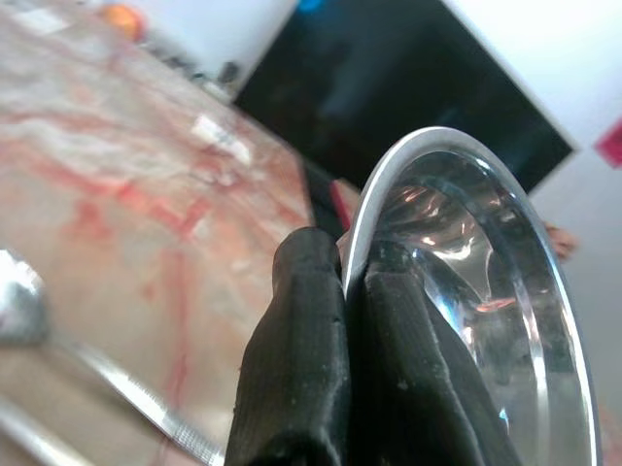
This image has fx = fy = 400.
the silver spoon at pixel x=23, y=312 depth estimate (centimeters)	17.9
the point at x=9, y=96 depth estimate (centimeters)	32.2
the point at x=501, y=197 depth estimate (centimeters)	15.9
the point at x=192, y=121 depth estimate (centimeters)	55.6
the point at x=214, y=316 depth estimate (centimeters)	28.6
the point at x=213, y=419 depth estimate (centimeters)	22.0
